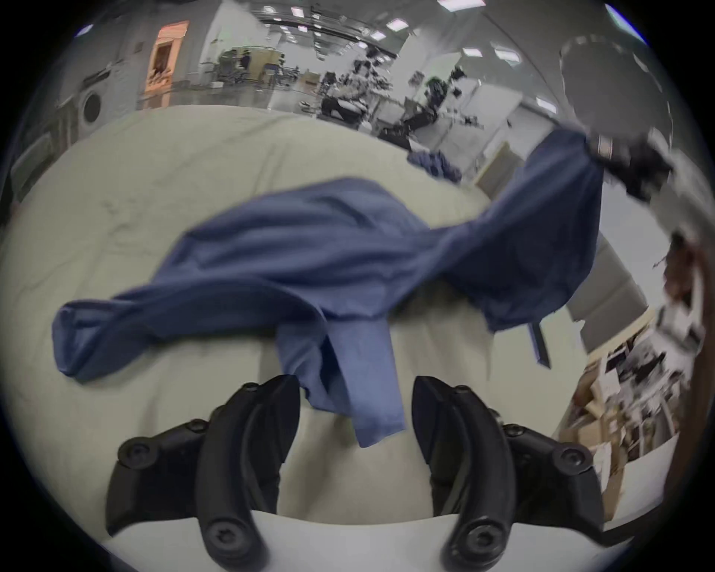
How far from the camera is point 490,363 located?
0.749ft

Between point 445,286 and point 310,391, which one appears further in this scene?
point 445,286

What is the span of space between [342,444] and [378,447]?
0.092ft

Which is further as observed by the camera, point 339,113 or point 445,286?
point 339,113

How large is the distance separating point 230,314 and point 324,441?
0.110 meters

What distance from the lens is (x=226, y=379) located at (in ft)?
0.386

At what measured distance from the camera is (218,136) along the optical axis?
318 mm

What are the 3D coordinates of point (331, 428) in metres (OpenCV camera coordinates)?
(-0.018, 0.097, 0.124)

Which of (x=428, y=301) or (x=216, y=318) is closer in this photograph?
(x=216, y=318)

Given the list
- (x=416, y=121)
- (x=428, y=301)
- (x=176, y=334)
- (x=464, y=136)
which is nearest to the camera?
(x=176, y=334)

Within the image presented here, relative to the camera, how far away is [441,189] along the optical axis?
24.93 inches

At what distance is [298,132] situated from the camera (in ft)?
1.580

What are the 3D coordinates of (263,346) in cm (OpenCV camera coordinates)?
(-7.0, 4.4, 14.3)

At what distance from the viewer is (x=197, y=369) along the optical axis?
0.111 metres

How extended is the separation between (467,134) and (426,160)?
8.453 feet

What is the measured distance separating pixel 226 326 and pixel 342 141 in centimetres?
63.9

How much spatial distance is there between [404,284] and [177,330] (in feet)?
0.623

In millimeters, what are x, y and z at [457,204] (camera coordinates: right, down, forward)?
(322, -265, 599)

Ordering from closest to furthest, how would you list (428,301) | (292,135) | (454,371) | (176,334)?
(176,334)
(454,371)
(428,301)
(292,135)

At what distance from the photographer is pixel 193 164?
0.235 metres

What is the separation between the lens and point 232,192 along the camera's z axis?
0.229 metres

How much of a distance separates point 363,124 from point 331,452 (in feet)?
12.214

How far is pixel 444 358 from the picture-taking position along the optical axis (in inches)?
7.96
